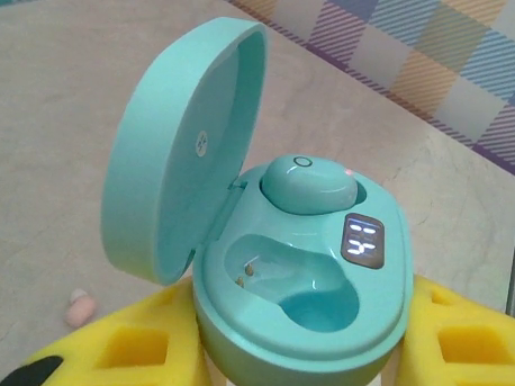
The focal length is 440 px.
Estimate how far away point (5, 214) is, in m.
0.355
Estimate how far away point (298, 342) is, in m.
0.064
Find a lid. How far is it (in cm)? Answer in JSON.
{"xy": [224, 52], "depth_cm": 7.3}
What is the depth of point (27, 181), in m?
0.385
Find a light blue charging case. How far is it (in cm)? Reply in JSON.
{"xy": [209, 217], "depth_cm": 8.8}
